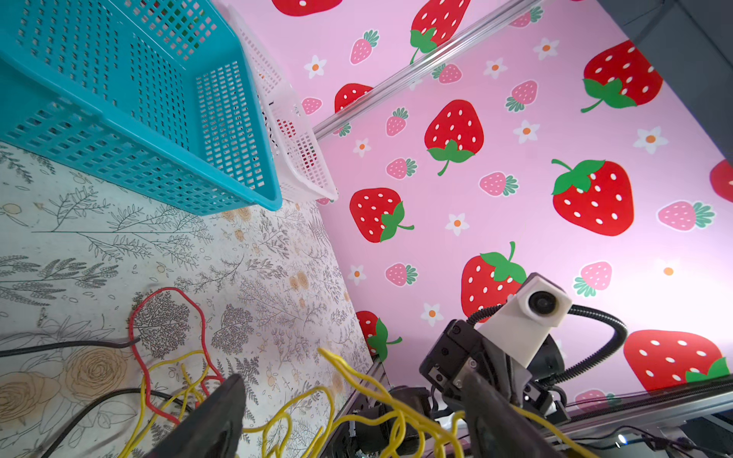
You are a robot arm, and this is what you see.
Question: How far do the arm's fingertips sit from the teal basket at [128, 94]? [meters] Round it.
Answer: 0.42

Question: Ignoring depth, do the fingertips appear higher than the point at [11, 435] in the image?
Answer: yes

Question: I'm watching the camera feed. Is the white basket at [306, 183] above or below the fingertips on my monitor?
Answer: above

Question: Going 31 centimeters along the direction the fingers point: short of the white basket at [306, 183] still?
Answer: yes

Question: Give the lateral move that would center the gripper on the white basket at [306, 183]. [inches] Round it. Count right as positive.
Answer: -3

